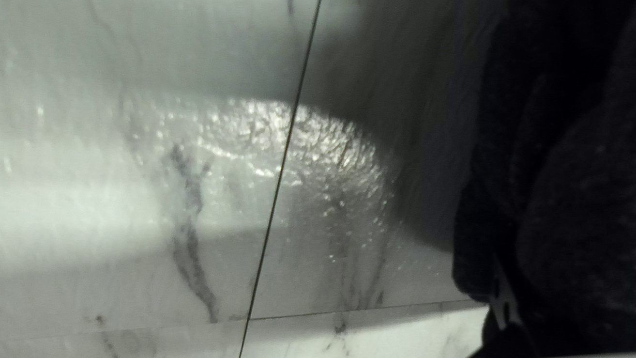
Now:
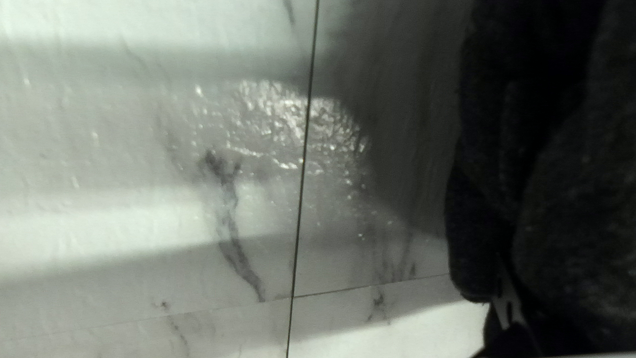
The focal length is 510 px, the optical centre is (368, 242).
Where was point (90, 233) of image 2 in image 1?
[19, 228]
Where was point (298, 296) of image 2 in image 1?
[255, 318]
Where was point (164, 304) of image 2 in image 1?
[99, 319]
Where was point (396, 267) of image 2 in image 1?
[363, 294]
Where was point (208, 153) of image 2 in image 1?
[175, 148]
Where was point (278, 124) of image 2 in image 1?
[259, 125]
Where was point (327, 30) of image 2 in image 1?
[327, 27]
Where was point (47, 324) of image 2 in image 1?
out of view
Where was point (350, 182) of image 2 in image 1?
[328, 198]
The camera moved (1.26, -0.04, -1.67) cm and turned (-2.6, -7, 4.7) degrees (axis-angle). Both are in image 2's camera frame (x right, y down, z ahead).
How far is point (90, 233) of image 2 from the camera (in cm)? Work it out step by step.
In image 1: (19, 228)
Lens distortion: small
Without the rotation = (19, 228) rotated by (2.6, 7, -4.7) degrees = (103, 231)
Disparity in x = 103 − 90 = 13 px
Pixels from centre = 103 − 368 = -265 px
Depth = (focal length × move right − pixels from centre × move ahead) / disparity = (510 × 1.26 − (-265) × (-1.67)) / 13 = (642.6 − 442.55) / 13 = 200.05 / 13 = 15.4 cm
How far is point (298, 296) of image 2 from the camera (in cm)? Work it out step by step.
In image 1: (255, 318)
Lens distortion: small
Without the rotation = (255, 318) rotated by (2.6, 7, -4.7) degrees = (325, 300)
Disparity in x = 325 − 298 = 27 px
Pixels from centre = 325 − 368 = -43 px
Depth = (focal length × move right − pixels from centre × move ahead) / disparity = (510 × 1.26 − (-43) × (-1.67)) / 27 = (642.6 − 71.81) / 27 = 570.79 / 27 = 21.1 cm
